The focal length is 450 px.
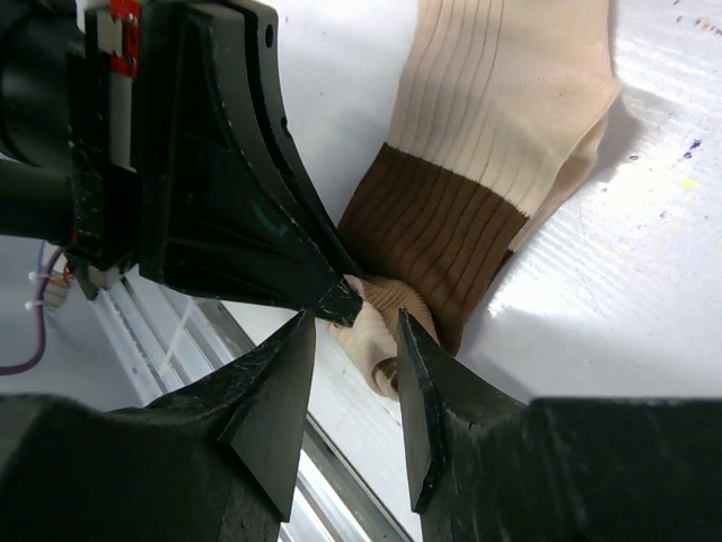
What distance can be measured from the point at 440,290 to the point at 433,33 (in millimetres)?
115

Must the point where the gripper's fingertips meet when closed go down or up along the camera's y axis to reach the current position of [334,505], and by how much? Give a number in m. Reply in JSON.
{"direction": "down", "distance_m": 0.094}

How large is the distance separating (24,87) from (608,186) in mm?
194

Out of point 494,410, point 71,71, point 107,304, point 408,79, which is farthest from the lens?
point 107,304

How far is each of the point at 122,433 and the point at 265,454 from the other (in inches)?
1.95

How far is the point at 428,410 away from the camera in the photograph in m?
0.075

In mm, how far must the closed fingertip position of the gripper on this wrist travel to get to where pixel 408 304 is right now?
38

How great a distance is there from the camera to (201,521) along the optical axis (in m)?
0.063

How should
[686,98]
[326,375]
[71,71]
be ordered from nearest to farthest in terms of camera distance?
[71,71], [686,98], [326,375]

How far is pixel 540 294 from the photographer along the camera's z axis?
0.536ft

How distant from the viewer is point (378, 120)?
21.5cm

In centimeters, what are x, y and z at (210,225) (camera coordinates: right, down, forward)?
(-6.1, -1.6, 16.7)

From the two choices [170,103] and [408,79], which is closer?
[170,103]

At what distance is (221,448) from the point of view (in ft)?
0.206

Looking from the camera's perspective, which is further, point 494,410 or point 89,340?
point 89,340

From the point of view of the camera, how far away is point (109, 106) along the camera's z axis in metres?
0.127

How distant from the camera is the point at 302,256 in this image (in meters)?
0.172

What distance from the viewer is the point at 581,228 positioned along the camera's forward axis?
157 mm

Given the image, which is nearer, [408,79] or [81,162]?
[81,162]

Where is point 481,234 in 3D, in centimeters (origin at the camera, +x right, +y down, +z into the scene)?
(4.3, -1.3, 17.3)

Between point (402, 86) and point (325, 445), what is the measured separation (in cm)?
17.3

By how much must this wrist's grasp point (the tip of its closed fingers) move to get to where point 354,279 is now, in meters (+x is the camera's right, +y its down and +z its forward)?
(-0.001, -0.014, 0.036)

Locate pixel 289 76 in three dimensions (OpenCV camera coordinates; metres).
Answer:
(-0.047, -0.111, 0.255)

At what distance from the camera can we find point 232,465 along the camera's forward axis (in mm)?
68

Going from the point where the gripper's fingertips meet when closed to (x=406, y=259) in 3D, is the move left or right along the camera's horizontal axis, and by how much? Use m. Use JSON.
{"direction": "right", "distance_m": 0.021}

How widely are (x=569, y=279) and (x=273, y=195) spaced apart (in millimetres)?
109

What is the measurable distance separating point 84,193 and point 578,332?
173mm
